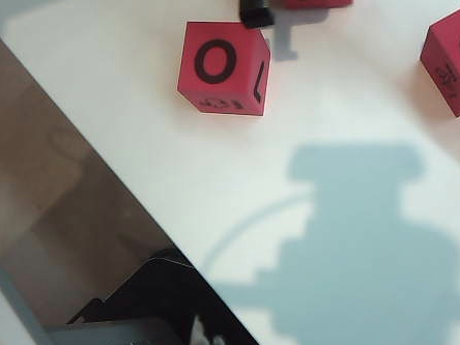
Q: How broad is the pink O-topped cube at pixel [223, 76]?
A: The pink O-topped cube at pixel [223, 76] measures 6.4 centimetres across.
